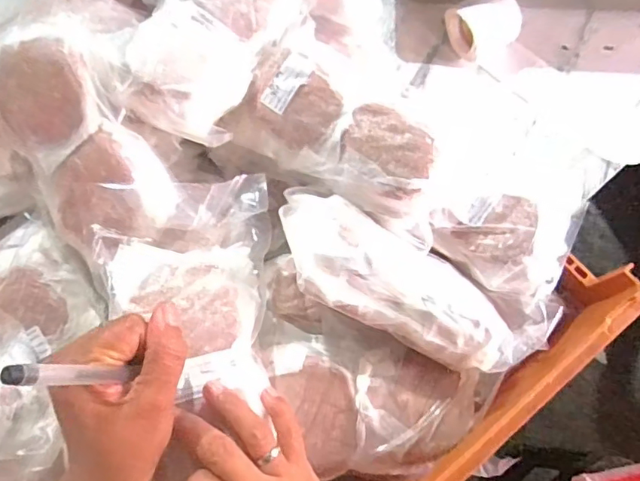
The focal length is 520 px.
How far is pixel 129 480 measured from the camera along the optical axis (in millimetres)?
280

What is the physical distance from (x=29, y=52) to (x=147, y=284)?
0.652 feet

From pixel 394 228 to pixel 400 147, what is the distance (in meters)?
0.064

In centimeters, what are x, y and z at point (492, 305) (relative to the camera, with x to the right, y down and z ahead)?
(14.1, 5.3, 42.5)

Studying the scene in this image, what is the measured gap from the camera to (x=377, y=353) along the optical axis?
406mm

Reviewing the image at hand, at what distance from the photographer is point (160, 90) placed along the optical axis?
0.385 m

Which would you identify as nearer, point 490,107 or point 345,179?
point 345,179

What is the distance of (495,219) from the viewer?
43.3 centimetres

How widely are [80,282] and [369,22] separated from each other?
35.2 cm

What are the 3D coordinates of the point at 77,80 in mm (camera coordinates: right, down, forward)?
(-178, -117, 382)

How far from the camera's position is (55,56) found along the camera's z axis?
1.255ft

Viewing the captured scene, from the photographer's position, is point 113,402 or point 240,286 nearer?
point 113,402

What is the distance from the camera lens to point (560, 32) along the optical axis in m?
0.638

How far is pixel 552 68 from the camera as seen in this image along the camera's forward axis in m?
0.621

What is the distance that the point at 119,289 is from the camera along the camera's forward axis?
35.8 centimetres

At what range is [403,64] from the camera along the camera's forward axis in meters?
0.612

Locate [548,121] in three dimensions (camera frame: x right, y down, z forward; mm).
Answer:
(260, -136, 593)

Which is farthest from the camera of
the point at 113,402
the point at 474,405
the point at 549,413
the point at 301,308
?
the point at 549,413

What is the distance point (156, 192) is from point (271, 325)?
0.135 m

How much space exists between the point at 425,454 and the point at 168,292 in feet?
0.733

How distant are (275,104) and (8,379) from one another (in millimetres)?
290

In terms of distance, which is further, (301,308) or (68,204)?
(301,308)

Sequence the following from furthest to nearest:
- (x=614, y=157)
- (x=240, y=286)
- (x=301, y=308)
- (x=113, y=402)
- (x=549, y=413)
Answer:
(x=549, y=413) > (x=614, y=157) > (x=301, y=308) > (x=240, y=286) > (x=113, y=402)
